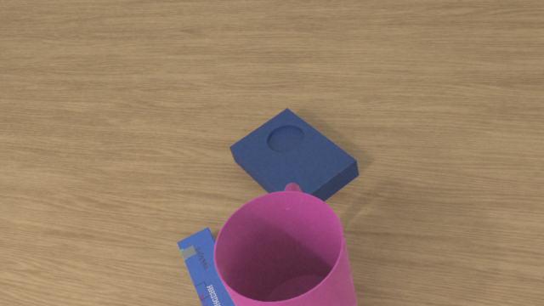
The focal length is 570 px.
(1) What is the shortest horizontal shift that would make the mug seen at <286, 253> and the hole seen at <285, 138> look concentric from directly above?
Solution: 20 centimetres
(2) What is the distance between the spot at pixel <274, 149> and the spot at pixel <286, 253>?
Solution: 15 centimetres
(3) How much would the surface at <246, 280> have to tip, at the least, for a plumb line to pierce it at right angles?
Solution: 89°
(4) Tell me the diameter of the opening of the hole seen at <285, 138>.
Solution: 4 centimetres
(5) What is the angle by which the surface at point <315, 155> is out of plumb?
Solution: 90°
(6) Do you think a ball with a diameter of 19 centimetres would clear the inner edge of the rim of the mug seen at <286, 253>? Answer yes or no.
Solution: no
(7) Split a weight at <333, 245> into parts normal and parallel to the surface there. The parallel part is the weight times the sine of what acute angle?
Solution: 89°
